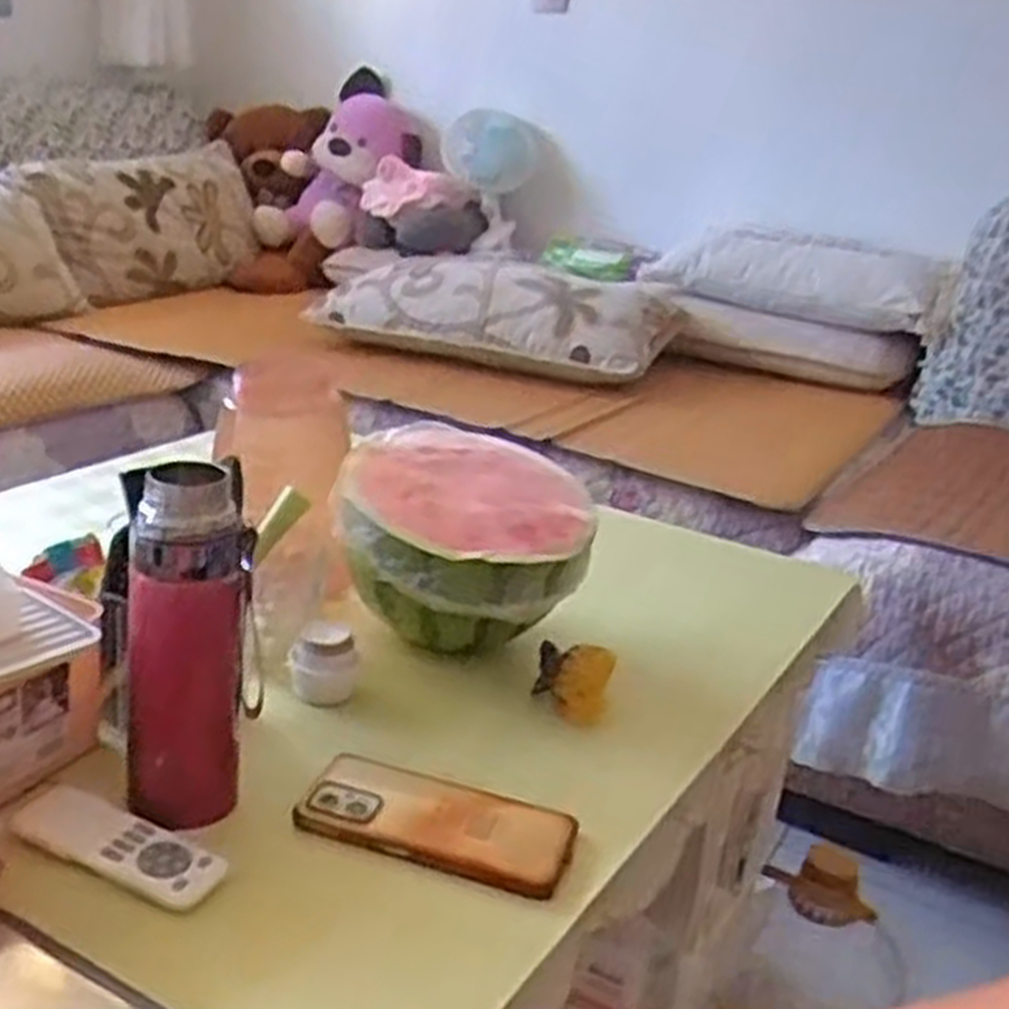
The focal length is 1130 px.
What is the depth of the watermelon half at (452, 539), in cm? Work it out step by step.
Edge pixels: (338, 528), (598, 528)
True size parallel to the image plane ≈ 21.2 cm
Apparent size = 598 - 338 = 260 px
Depth = focal length · true size / apparent size = 1130 · 21.2 / 260 = 92.1 cm
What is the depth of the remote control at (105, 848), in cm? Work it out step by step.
Edge pixels: (23, 803), (212, 892)
True size parallel to the image plane ≈ 12.1 cm
Apparent size = √((212 - 23)² + (892 - 803)²) = 209 px
Depth = focal length · true size / apparent size = 1130 · 12.1 / 209 = 65.4 cm
